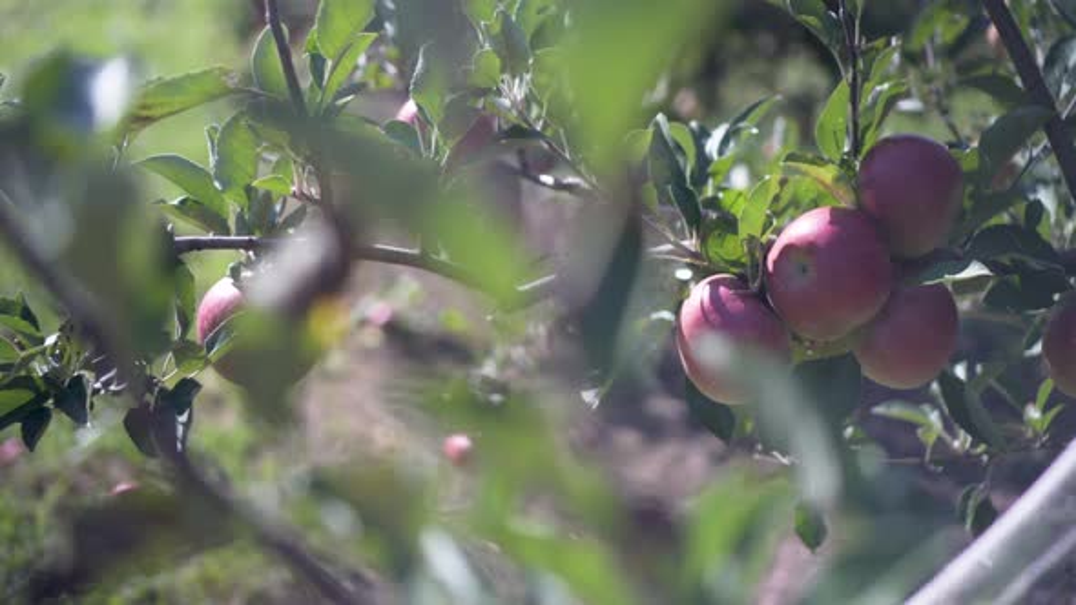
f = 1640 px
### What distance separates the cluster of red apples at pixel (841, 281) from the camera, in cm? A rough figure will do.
Approx. 85 cm.

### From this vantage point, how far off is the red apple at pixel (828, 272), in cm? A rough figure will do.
Approx. 85 cm.

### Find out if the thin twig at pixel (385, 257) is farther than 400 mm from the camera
Yes.

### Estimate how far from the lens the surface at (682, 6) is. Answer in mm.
Approx. 427 mm.

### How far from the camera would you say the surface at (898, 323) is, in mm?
Approx. 898 mm.

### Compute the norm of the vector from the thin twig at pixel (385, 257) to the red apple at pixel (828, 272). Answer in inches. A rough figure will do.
Approx. 9 in.

